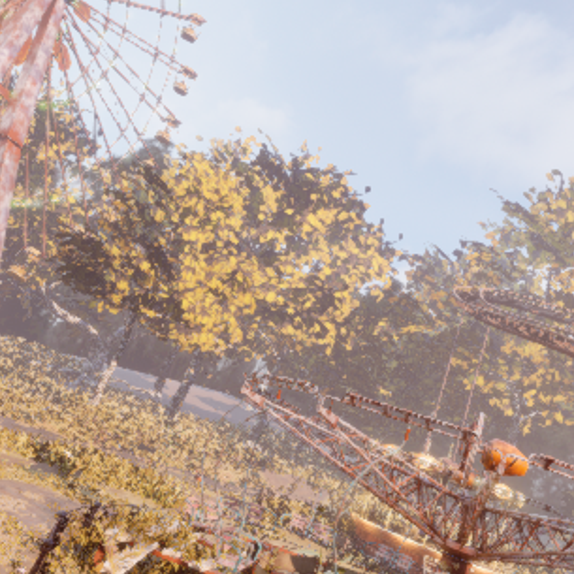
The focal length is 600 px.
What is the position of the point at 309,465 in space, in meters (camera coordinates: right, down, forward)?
(2.85, 20.82, 72.94)

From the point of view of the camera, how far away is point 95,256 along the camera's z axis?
38.5 meters

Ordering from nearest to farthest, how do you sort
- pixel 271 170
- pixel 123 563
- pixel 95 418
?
pixel 123 563 < pixel 95 418 < pixel 271 170

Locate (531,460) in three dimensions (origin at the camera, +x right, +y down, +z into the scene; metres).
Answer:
(2.97, 2.06, 7.36)

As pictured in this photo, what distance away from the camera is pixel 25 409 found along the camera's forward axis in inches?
1401

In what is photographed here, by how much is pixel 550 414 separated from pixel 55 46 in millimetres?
60442

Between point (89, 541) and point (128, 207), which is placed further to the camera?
point (128, 207)

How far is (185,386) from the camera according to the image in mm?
58199

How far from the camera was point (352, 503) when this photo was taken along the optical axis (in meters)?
47.1

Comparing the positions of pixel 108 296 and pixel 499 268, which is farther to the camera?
pixel 499 268

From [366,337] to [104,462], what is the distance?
187 ft

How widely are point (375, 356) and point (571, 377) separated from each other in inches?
968

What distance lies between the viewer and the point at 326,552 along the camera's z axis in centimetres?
2498

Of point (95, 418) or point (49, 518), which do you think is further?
point (95, 418)

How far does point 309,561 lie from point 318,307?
4679cm

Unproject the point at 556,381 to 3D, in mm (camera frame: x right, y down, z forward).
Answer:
(27649, 9382, 61656)

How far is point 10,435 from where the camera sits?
22.2 meters

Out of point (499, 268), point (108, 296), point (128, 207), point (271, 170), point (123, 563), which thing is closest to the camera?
point (123, 563)

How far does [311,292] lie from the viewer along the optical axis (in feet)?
196

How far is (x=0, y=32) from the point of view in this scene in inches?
1678

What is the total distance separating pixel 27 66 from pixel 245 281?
2143 cm

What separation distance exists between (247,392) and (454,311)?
57589mm

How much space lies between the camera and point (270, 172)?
2190 inches
